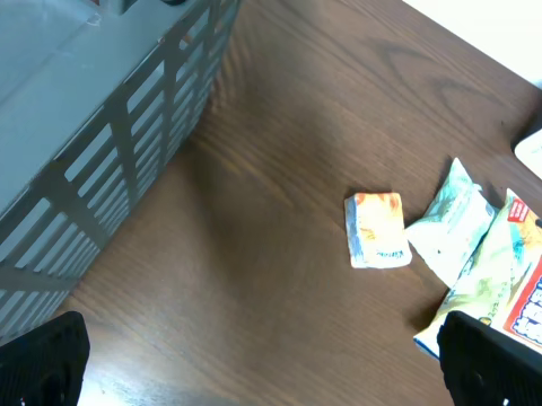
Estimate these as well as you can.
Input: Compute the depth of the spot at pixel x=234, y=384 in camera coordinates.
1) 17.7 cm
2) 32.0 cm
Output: 2
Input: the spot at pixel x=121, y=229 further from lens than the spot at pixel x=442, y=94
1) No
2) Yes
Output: 1
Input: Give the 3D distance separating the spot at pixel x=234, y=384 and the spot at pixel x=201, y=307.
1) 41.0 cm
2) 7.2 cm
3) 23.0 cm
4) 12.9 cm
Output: 2
